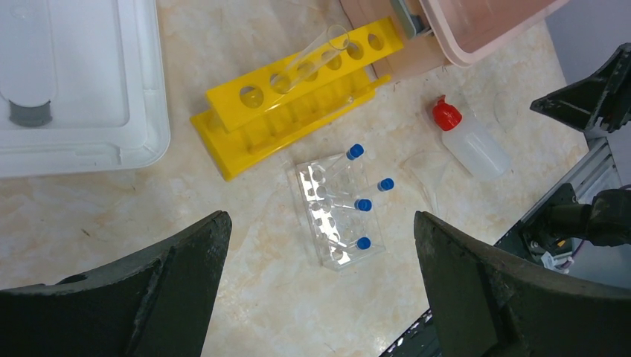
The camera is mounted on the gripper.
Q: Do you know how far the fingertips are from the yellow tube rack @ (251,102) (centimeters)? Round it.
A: 17 centimeters
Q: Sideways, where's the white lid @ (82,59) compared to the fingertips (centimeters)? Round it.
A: 23 centimeters to the left
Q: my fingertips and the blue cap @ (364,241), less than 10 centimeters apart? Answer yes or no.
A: No
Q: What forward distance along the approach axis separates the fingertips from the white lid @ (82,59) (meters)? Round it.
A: 0.20 meters
